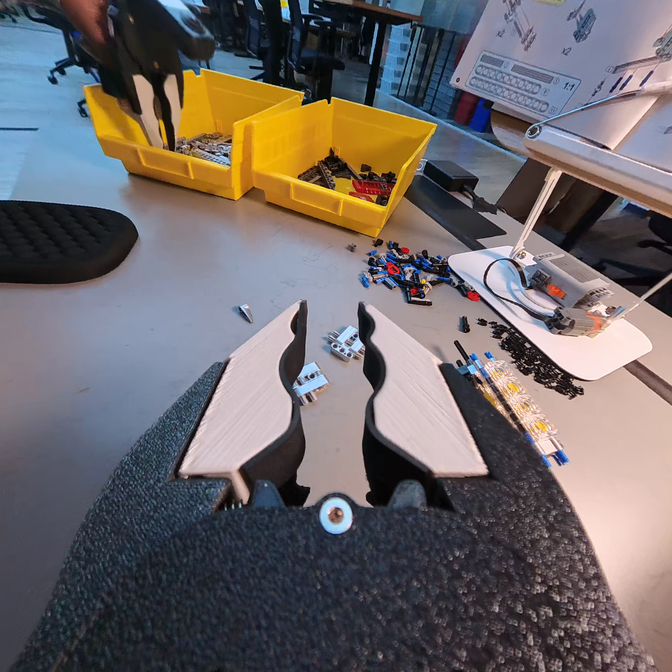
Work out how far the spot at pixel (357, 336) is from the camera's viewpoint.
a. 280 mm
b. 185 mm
a

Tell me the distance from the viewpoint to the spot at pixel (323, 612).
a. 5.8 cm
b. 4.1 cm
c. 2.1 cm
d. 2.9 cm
b

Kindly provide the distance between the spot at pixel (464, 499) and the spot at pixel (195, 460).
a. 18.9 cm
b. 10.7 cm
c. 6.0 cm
c

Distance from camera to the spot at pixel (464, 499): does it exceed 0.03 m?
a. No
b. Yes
b

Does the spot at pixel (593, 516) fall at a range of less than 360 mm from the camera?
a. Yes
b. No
a

